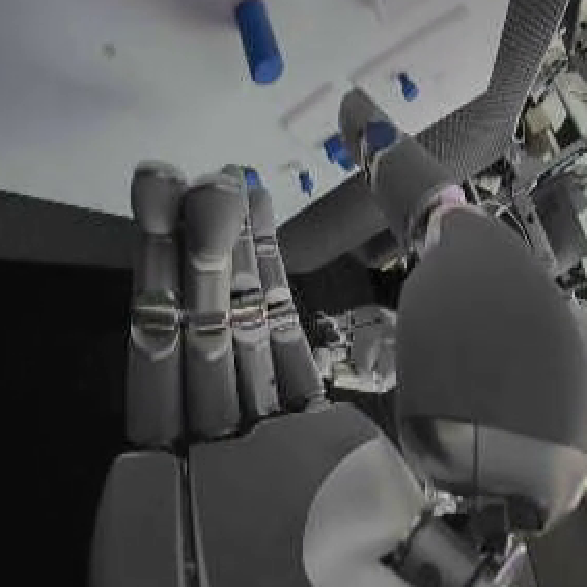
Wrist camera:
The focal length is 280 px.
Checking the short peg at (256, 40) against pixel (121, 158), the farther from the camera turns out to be pixel (121, 158).
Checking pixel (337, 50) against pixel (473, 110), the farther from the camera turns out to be pixel (473, 110).
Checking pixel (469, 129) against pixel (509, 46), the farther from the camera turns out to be pixel (469, 129).
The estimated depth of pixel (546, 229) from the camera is 87 cm.
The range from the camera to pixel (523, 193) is 92 cm.
